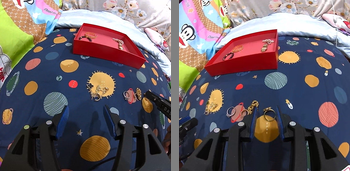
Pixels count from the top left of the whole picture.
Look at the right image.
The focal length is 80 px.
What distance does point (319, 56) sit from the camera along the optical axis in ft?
0.67

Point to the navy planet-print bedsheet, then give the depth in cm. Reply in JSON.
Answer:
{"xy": [299, 92], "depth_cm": 14.7}

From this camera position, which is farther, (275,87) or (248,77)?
(248,77)

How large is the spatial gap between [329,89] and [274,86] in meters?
0.12

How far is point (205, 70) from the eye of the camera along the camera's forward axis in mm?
317

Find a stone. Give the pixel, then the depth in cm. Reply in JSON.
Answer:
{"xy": [231, 112], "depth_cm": 15.3}

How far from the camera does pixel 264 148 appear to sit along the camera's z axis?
3.92 inches

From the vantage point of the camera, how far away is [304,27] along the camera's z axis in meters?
0.35

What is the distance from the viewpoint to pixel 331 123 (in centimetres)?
9.2

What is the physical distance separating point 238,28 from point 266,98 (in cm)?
86.4

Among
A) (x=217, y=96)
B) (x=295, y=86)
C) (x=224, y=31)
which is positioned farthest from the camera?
(x=224, y=31)

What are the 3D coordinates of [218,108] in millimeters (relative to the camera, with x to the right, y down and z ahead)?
(-111, 52, 166)

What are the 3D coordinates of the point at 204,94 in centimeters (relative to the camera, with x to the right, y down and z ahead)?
(-19.2, 2.7, 20.7)

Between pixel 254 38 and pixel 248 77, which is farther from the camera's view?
pixel 254 38

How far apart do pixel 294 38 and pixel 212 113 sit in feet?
1.37

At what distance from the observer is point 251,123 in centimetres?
8.2

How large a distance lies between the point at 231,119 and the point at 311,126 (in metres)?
0.15

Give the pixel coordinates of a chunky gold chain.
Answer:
(252, 106)

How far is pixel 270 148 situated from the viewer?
0.10m

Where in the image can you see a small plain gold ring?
(245, 112)

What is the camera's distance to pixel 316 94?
134 mm
